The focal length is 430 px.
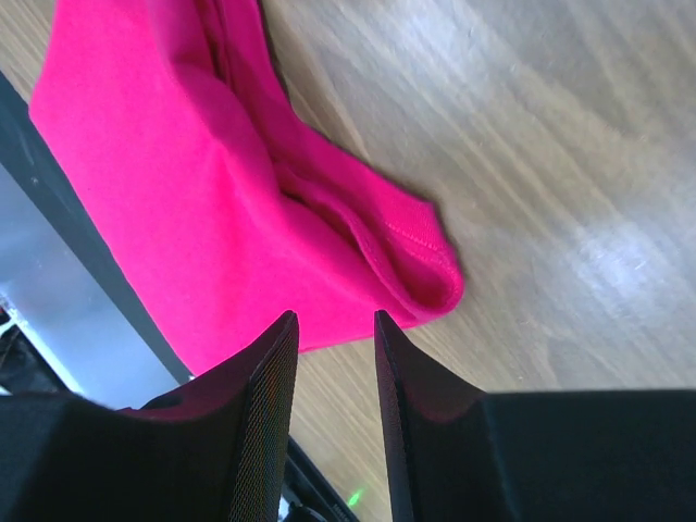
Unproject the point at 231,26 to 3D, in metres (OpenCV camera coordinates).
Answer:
(-0.053, -0.105, 0.188)

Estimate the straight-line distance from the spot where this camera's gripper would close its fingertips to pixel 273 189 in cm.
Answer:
6.8

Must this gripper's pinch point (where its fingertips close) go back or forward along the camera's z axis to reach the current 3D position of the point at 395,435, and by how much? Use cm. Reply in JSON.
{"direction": "back", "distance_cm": 6.7}

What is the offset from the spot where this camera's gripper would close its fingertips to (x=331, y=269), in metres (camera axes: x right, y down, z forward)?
(-0.003, -0.017, 0.045)

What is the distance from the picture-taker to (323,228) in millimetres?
196

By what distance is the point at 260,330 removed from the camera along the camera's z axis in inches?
10.48

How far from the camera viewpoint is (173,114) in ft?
0.704

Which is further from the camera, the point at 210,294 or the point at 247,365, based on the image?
the point at 210,294

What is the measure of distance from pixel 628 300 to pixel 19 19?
0.405 meters

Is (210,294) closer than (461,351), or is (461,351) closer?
(461,351)

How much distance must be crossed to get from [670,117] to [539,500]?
0.466ft

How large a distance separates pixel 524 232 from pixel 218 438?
0.475ft

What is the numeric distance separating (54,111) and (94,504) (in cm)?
30.5

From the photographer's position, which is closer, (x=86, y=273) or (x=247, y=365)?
(x=247, y=365)

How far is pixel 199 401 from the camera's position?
7.4 centimetres

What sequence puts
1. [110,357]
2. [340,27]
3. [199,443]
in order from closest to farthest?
[199,443]
[340,27]
[110,357]

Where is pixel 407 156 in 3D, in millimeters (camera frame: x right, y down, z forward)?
(24, -46, 182)

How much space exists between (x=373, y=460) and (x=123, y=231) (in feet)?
0.775

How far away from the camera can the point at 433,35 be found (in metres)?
0.153

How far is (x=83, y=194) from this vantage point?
0.940ft

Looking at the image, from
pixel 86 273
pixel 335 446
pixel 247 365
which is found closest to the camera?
pixel 247 365

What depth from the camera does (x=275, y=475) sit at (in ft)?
0.340

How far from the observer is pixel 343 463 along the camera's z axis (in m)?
0.342

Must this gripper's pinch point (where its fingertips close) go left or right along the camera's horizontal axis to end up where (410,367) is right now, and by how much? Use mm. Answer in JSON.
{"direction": "right", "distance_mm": 18}

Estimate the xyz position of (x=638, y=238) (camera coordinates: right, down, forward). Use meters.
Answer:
(0.101, -0.009, 0.148)

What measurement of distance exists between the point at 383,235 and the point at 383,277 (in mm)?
20

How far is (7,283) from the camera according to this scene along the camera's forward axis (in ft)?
2.192
